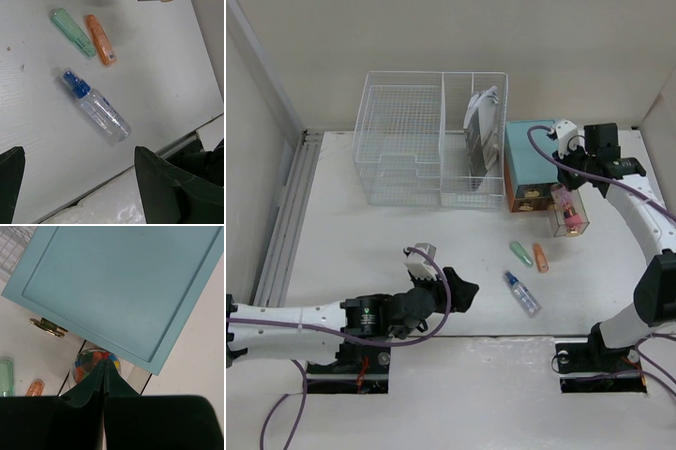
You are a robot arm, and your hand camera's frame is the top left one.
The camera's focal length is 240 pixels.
**Find the distance between the spray bottle at (95, 106) and the green tube at (72, 32). (Unit: centimetres) Just the number.**
11.6

**Please tell me how long the green tube at (72, 32) is. (Unit: centimetres) Just the number.**
8.6

**Planning a pinch grasp: is the green tube at (72, 32) narrower than the 3.7 centimetres finger gap? True or false?**
True.

